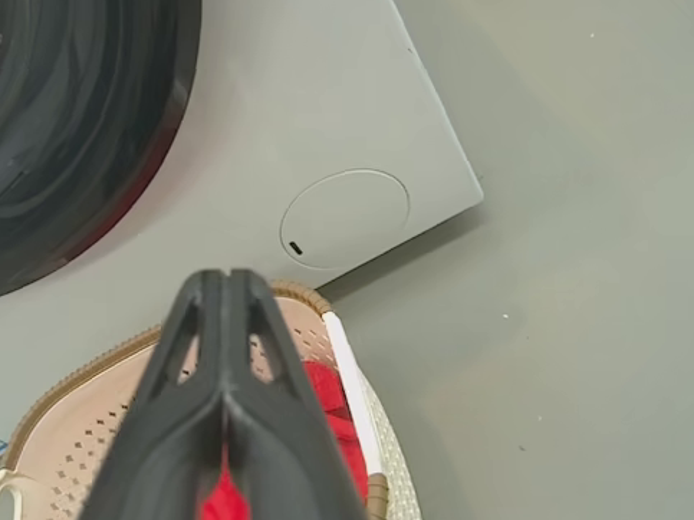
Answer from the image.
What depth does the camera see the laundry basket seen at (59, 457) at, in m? 0.543 metres
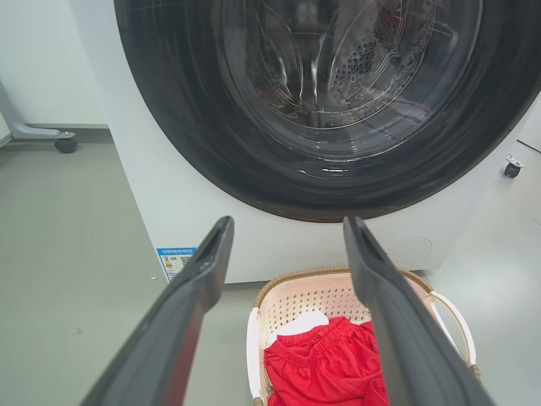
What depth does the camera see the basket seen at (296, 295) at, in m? 0.463 metres
